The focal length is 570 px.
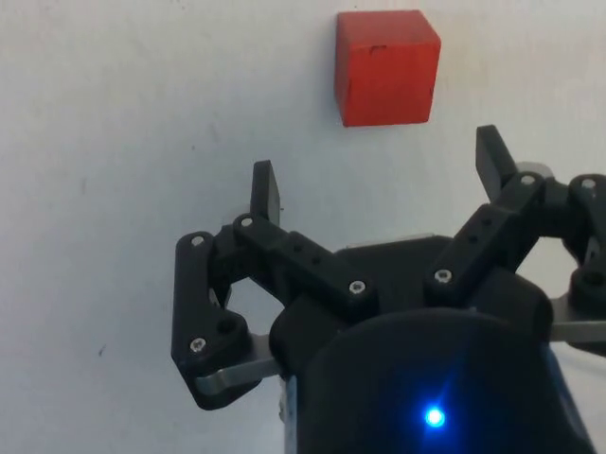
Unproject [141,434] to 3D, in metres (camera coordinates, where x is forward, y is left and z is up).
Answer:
(0.605, 0.170, -0.206)

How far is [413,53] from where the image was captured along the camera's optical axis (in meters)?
0.318

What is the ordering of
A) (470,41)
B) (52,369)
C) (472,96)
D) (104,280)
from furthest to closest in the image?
(52,369), (104,280), (472,96), (470,41)

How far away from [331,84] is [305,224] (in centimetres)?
11.7

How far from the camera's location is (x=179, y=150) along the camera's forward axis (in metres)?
0.395

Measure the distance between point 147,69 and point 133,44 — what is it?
0.055ft

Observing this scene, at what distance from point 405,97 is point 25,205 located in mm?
273

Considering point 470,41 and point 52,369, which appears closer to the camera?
point 470,41

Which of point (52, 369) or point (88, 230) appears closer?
point (88, 230)

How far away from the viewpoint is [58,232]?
0.429 m

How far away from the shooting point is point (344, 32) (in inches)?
12.91

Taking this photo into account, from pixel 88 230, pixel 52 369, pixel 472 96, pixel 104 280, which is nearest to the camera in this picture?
pixel 472 96

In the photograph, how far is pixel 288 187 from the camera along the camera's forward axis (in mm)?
425

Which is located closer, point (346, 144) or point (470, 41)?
point (470, 41)

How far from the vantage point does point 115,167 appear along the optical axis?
39.9 cm

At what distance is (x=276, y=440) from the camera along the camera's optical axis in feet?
2.079

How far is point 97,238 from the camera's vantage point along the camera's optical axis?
43.7 centimetres

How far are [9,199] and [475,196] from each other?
0.342 meters

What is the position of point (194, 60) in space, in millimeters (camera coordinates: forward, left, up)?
(355, 68, 109)

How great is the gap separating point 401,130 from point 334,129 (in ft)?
0.155

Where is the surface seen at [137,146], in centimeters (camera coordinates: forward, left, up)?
(39.0, 11.3, 6.1)

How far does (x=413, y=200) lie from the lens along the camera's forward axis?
1.463ft

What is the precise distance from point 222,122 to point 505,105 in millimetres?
195
